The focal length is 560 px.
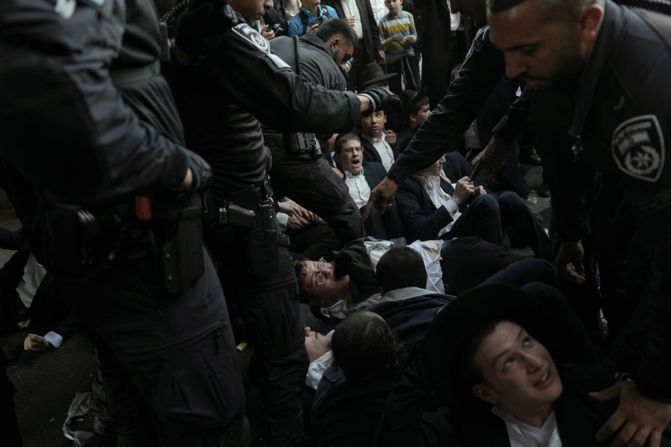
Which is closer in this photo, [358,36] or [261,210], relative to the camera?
[261,210]

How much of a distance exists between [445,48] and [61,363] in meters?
4.71

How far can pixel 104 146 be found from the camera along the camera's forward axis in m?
1.15

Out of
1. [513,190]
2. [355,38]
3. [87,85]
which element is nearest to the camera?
[87,85]

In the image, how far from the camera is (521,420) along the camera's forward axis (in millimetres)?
1748

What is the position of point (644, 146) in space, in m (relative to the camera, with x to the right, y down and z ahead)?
(0.66, -0.17, 1.21)

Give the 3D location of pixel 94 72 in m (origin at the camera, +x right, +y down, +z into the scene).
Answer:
(-0.48, -0.30, 1.13)

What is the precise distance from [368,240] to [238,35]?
184 cm

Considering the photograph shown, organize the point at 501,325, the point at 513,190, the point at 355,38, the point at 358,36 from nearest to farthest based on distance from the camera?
the point at 501,325 < the point at 355,38 < the point at 513,190 < the point at 358,36

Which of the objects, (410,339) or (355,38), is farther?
(355,38)

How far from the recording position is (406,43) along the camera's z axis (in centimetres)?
609

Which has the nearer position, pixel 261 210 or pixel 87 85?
pixel 87 85

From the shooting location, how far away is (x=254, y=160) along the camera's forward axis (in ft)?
6.86

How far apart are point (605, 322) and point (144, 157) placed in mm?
2396

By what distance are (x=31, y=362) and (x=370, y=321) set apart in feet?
8.30

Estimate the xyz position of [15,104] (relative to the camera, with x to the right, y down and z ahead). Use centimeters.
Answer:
(-61, -23, 108)

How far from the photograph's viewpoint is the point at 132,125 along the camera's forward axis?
122 cm

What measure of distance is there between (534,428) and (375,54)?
505cm

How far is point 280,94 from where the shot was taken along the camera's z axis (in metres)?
1.84

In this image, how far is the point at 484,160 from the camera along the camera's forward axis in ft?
8.94

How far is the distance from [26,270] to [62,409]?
3.66 feet

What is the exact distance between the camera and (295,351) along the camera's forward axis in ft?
7.44

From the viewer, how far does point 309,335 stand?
2.91 meters
